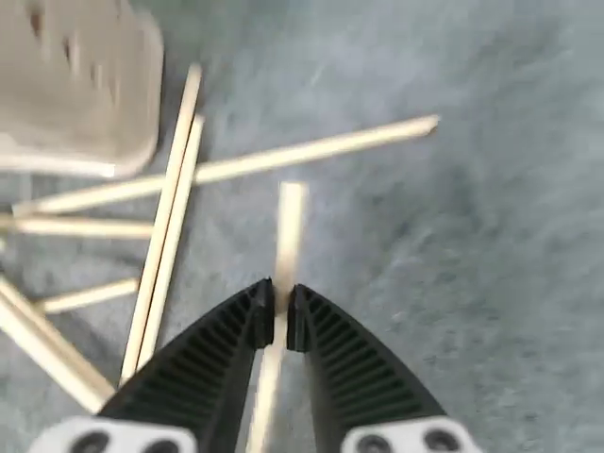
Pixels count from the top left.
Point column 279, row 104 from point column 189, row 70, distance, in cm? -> ~4.4 centimeters
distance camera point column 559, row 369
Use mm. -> ~208 millimeters
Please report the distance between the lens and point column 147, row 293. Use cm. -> ~19.0 centimeters
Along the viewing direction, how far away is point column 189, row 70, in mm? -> ~196 millimeters
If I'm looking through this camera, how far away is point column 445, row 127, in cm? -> ~20.3 centimeters
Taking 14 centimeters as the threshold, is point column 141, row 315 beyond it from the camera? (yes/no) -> yes
